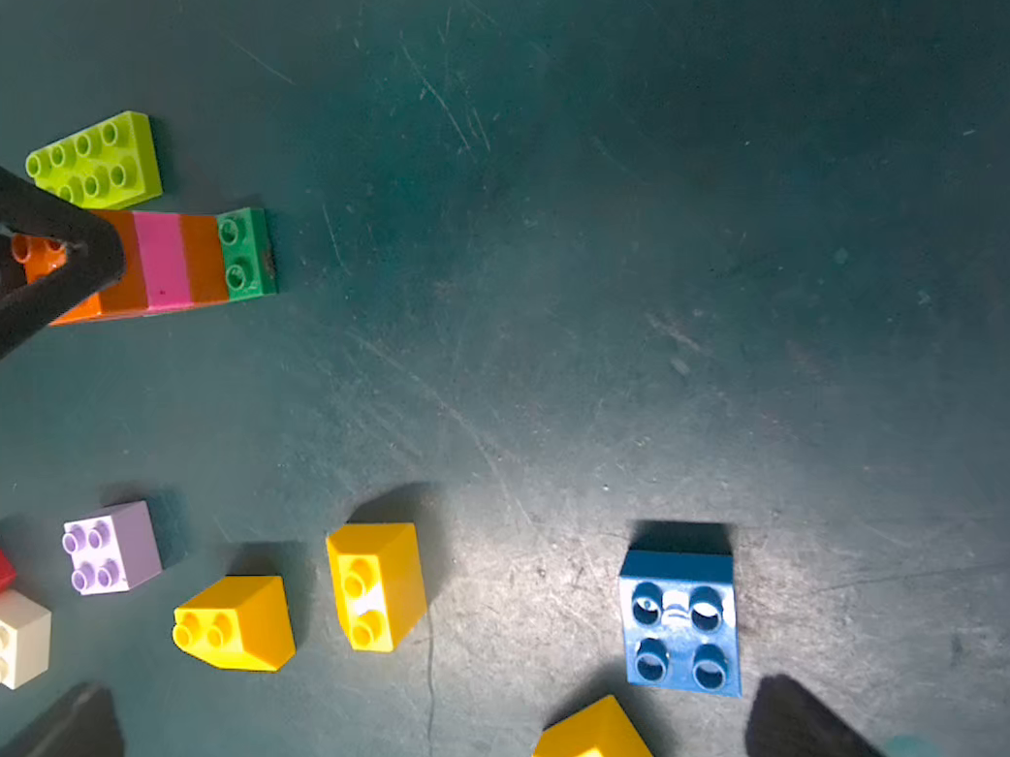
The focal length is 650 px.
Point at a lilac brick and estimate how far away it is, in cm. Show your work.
Position in the image: (110, 547)
Edges: (71, 560), (154, 539)
Size in pixels = sqrt((154 - 71)**2 + (560 - 539)**2) = 86 px
True size ~ 3.7 cm
Distance from the camera = focal length * true size / size in pixels = 650 * 3.7 / 86 = 28.0 cm
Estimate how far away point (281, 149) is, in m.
0.251
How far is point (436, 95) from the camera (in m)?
0.223
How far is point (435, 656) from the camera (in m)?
0.247
